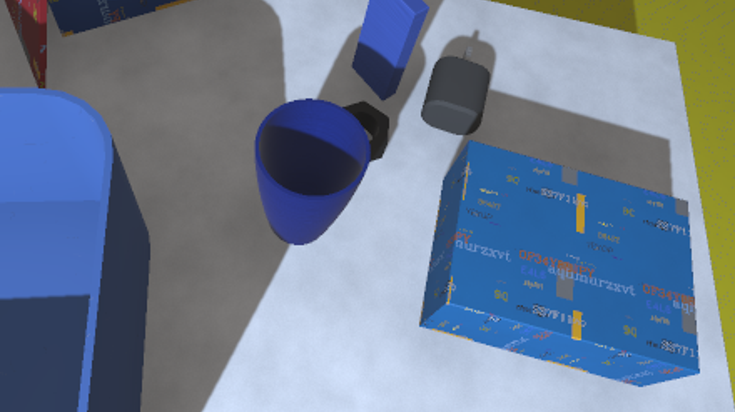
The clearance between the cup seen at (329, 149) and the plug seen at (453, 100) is 3.8 inches.
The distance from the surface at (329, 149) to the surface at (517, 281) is 5.2 inches.
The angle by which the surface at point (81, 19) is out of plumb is 0 degrees.
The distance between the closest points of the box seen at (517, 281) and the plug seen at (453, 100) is 1.5 inches.
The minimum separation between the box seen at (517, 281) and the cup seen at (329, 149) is 2.5 inches.
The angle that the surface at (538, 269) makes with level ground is 0 degrees.
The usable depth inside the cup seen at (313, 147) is 3.7 inches.
